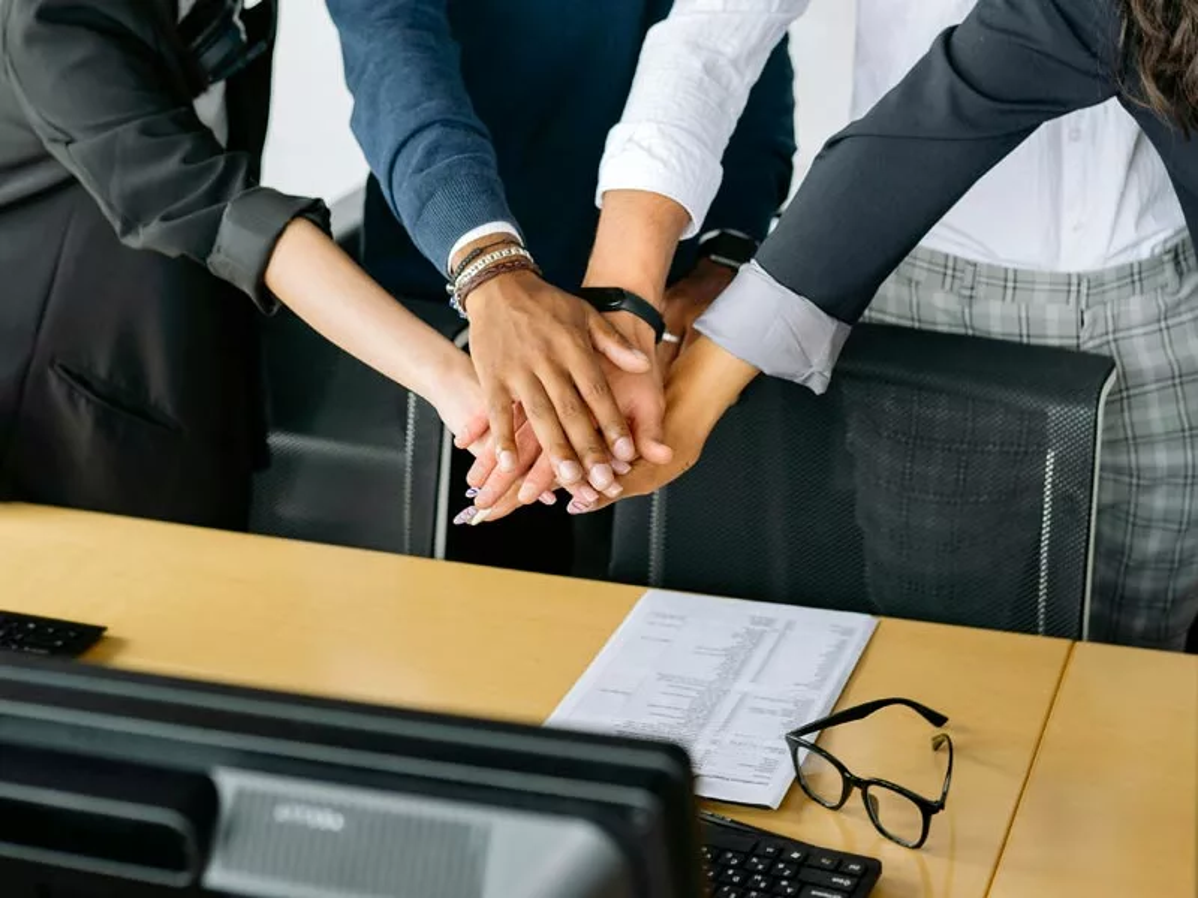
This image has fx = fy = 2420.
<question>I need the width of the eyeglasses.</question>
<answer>It's about 0.4 ft across.</answer>
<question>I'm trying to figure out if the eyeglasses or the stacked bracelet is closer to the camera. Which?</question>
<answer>It's the eyeglasses.</answer>
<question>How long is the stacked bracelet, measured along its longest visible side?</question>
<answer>It measures roughly 0.3 ft.</answer>
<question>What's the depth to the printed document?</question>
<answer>Approximately 6.3 ft.</answer>
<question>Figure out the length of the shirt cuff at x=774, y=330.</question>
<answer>Roughly 0.4 ft at its longest.</answer>
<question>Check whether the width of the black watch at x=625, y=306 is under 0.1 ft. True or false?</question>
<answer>true</answer>
